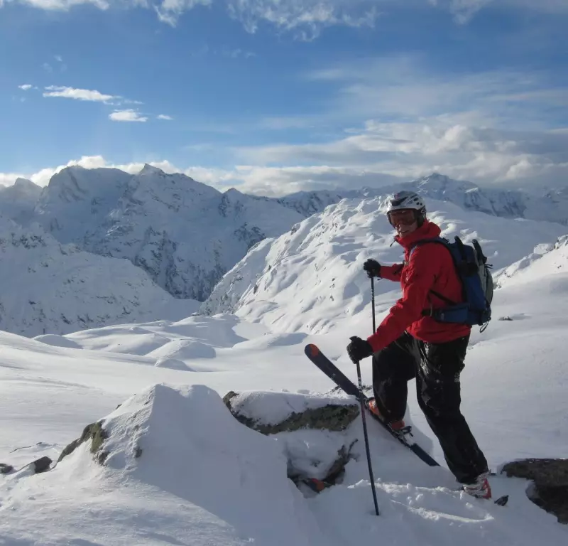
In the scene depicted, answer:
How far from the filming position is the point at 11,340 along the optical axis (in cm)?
2998

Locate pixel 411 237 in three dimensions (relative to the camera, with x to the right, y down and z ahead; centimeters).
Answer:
(135, -37, 529)

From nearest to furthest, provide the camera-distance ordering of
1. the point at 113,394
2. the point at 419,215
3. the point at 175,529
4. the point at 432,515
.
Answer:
the point at 175,529 → the point at 432,515 → the point at 419,215 → the point at 113,394

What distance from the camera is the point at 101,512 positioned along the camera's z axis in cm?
372

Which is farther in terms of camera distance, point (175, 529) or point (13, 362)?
point (13, 362)

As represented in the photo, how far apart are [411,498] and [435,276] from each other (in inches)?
83.7

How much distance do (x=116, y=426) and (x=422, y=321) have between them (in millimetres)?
3294

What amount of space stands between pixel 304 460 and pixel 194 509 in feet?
6.14

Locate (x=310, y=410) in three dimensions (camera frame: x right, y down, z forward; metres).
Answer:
(0.33, 1.71, 6.20)

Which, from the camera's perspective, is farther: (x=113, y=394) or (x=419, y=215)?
(x=113, y=394)

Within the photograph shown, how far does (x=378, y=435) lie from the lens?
6086mm

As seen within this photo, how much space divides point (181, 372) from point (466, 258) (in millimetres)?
21596

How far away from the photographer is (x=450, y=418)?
5.09 m

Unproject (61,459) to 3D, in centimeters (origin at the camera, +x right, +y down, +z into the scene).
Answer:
(-243, 204, 545)

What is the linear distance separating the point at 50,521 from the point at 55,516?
0.23 ft

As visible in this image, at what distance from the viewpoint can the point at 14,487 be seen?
14.6 feet

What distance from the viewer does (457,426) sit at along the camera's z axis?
509 centimetres

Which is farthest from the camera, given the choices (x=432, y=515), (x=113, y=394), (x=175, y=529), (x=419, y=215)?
(x=113, y=394)

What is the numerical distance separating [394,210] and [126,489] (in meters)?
3.75

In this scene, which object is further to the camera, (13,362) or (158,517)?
(13,362)

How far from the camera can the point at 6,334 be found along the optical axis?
3338cm

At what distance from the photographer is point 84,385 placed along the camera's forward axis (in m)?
14.3

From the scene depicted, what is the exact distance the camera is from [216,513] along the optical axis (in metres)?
3.98
